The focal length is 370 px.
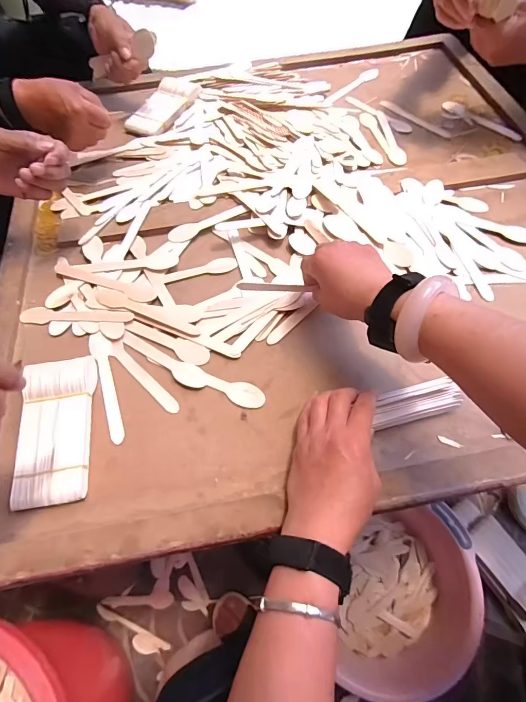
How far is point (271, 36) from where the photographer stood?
6.092 feet

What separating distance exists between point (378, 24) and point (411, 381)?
2095mm

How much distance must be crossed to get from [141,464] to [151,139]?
0.573 metres

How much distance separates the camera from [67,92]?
53.6 cm

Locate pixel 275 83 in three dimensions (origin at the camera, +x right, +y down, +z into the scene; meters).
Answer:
(0.025, -0.520, 0.719)

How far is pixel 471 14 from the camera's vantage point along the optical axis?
1.764 ft

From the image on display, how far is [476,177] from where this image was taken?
0.590 metres

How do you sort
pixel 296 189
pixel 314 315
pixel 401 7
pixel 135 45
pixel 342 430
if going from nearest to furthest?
pixel 342 430 < pixel 314 315 < pixel 296 189 < pixel 135 45 < pixel 401 7

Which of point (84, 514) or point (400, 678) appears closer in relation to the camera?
point (84, 514)

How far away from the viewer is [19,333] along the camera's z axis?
0.486m

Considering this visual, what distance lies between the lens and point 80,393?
0.418 m

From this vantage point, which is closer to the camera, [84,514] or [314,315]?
[84,514]

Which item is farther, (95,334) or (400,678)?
(400,678)

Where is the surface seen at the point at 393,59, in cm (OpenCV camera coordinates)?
(28.4, -63.3, 80.2)

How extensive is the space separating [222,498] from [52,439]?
19.4cm

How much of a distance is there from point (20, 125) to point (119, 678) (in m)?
0.921

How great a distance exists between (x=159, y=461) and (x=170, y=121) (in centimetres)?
63.0

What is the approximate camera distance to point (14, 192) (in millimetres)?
473

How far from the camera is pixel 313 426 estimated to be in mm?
368

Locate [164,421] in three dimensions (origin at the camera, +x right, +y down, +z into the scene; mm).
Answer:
(-111, 80, 418)

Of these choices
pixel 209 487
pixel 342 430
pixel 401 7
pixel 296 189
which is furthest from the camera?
pixel 401 7

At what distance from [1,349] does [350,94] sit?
762mm

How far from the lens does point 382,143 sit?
0.650m
